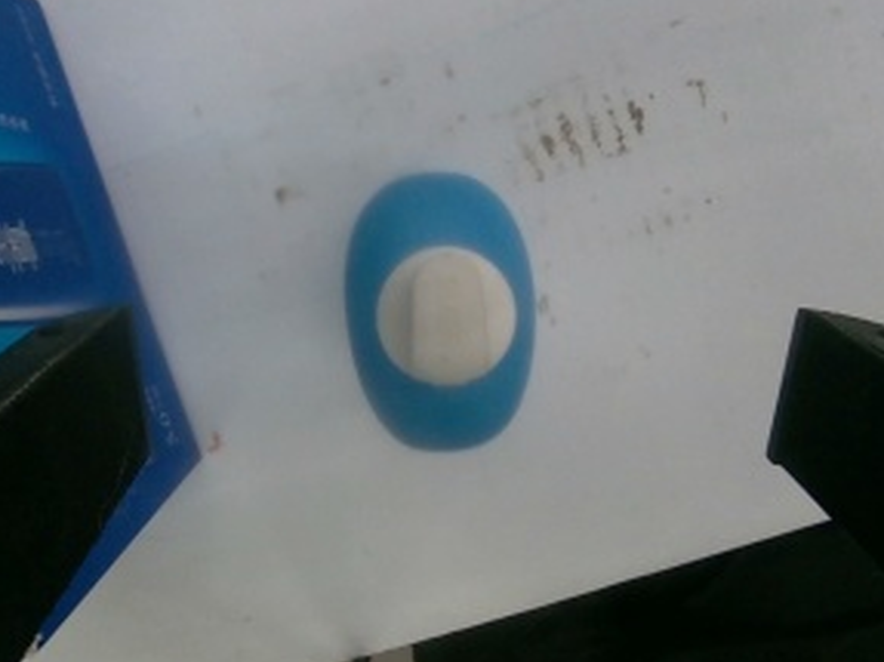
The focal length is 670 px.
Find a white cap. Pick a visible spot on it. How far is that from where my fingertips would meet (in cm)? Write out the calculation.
Where the fingertips would meet: pixel (448, 352), depth ≈ 11.4 cm
White cap: pixel (442, 312), depth ≈ 14.7 cm
Ahead = object depth − fingertip depth = 14.7 − 11.4 = 3.3 cm
Right of the fingertips ≈ 0.1 cm
Down from the fingertips ≈ -0.7 cm
Straight-line distance = √(ahead² + right² + down²) = √(3.3² + 0.1² + (-0.7)²) = 3.4 cm
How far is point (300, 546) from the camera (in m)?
0.37
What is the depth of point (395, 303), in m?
0.15
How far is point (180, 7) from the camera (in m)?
0.33
